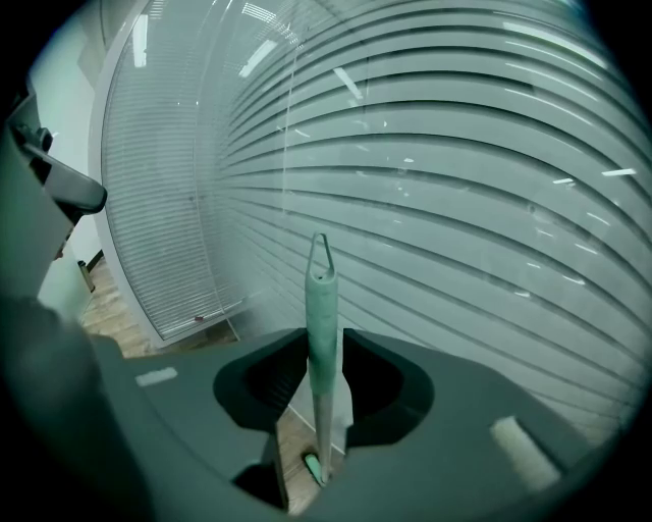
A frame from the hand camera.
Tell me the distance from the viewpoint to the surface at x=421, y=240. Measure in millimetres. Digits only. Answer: 82
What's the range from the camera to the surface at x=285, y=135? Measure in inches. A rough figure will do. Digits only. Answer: 5
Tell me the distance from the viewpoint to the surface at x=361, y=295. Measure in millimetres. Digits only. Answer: 123
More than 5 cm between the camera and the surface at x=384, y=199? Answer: Yes.
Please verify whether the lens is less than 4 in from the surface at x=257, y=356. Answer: Yes.
